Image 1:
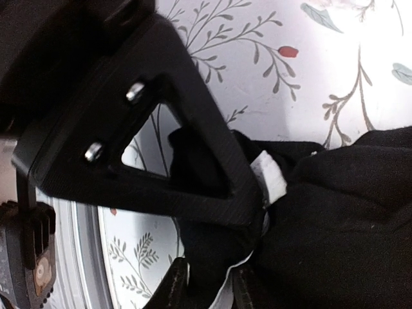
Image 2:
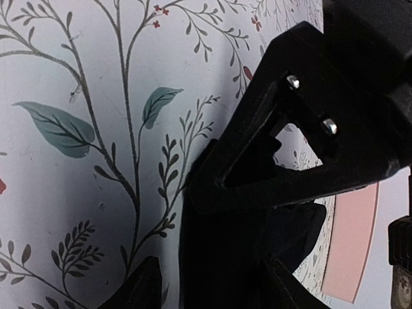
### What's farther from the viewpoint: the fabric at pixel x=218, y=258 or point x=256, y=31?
point x=256, y=31

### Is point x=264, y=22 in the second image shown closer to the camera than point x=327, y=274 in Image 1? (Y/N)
N

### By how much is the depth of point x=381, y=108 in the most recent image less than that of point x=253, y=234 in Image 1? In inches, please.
1.6 in

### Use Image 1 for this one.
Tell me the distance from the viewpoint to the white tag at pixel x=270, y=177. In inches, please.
3.5 in

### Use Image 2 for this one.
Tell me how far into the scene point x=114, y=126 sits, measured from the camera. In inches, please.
3.3 in

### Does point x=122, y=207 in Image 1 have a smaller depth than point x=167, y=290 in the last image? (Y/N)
Y

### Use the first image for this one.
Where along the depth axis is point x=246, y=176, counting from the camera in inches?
3.1 in

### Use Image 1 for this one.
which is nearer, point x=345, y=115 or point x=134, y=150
point x=345, y=115

